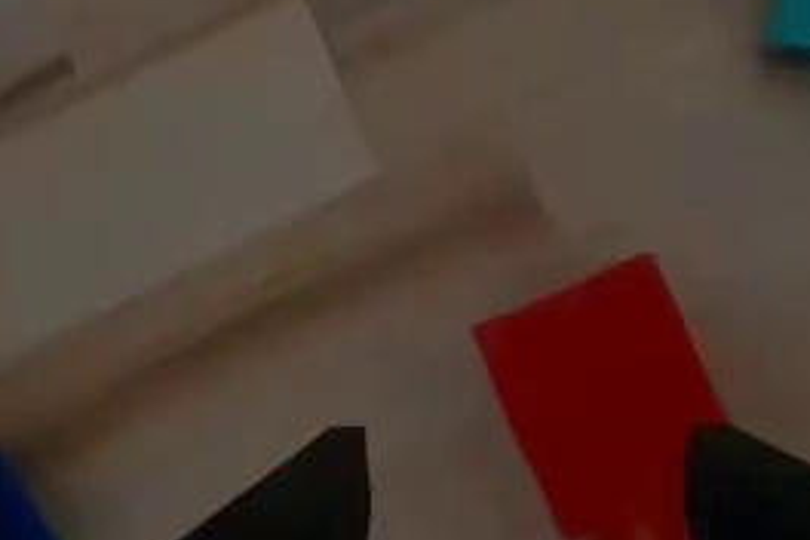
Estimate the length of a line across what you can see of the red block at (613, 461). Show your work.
True size ≈ 3.2 cm
Edge pixels: (540, 494), (725, 413)
Apparent size = √((725 - 540)² + (494 - 413)²) = 202 px
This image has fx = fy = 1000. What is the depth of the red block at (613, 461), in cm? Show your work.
Distance = focal length · true size / apparent size = 1000 · 3.2 / 202 = 15.8 cm
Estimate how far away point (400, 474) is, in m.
0.20
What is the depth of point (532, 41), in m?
0.19
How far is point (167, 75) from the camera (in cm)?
20.5
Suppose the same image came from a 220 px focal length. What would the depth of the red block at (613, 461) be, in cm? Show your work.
Distance = focal length · true size / apparent size = 220 · 3.2 / 202 = 3.5 cm
